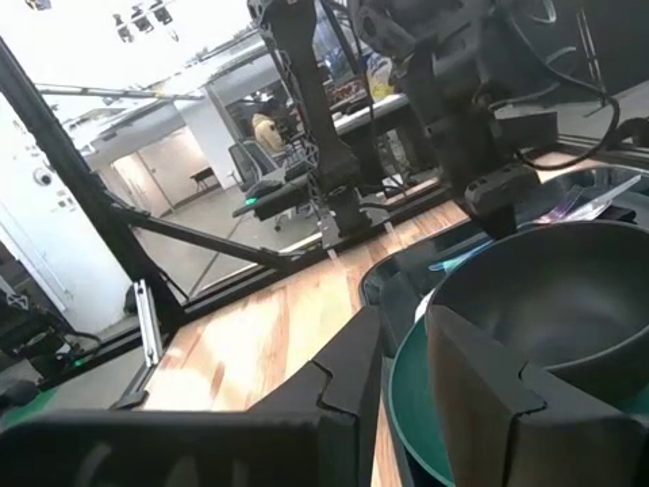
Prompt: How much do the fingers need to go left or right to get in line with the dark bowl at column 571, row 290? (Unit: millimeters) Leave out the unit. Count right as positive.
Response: 144

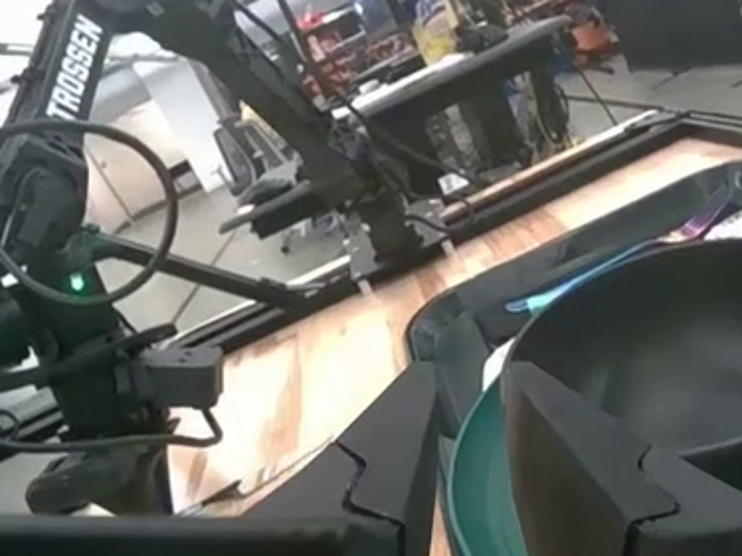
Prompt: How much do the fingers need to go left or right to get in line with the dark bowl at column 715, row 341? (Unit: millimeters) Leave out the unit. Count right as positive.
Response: 144

